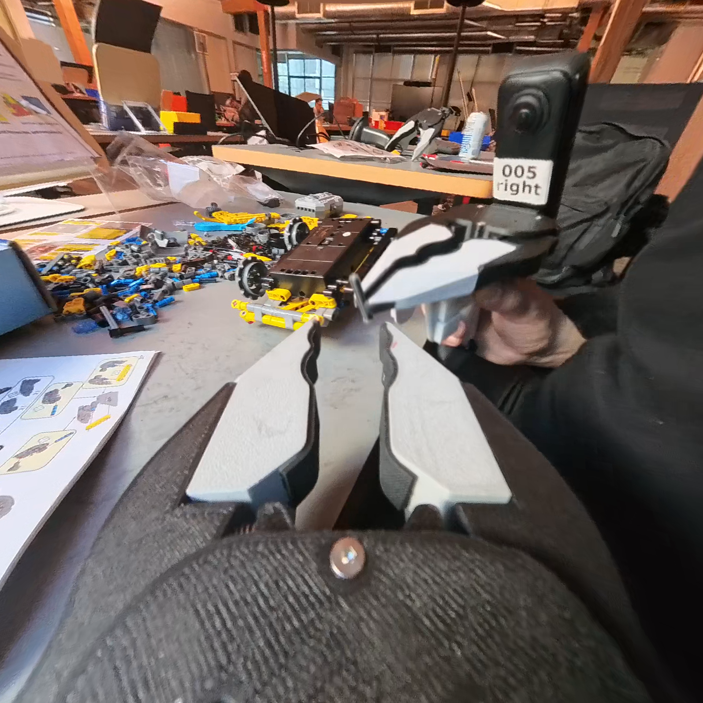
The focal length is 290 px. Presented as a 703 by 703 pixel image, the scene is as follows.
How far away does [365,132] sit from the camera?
0.882 metres

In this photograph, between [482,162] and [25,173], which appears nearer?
[25,173]

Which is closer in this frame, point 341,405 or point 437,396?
point 437,396

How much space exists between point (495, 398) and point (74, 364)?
1.015 feet

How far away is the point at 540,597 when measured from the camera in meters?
0.045

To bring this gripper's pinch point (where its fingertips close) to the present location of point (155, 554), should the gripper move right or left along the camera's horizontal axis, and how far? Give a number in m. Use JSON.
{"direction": "left", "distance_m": 0.035}

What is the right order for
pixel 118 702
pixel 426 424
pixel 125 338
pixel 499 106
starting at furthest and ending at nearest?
pixel 125 338 > pixel 499 106 > pixel 426 424 > pixel 118 702

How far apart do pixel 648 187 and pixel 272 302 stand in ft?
3.577

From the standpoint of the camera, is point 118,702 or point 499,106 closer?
point 118,702

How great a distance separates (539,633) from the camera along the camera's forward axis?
0.137 ft

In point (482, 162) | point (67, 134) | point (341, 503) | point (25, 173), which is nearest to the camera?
point (341, 503)

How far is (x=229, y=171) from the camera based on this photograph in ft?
2.176

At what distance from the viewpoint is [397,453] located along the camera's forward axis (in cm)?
7.2

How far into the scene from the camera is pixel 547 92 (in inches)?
6.30

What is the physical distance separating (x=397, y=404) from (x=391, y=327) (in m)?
0.046

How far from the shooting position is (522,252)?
0.564ft

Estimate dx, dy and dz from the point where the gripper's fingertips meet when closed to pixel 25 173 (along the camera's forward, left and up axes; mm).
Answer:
(235, 427, 219)

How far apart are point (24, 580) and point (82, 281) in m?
0.268

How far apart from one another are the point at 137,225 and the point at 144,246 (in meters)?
0.136

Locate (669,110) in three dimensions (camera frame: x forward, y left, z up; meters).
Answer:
(0.948, -1.021, 0.776)

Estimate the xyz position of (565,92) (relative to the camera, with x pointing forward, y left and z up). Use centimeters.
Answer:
(15.5, -11.3, 13.6)

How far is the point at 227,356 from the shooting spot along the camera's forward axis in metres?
0.228

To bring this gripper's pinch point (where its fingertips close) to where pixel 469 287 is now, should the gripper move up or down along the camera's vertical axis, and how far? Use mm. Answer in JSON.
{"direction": "up", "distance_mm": 20}

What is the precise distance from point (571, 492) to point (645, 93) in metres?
1.552

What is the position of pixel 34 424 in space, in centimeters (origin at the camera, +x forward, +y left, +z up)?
(16.6, 17.9, -4.1)

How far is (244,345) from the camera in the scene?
239 mm

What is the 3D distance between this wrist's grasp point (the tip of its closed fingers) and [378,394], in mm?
72
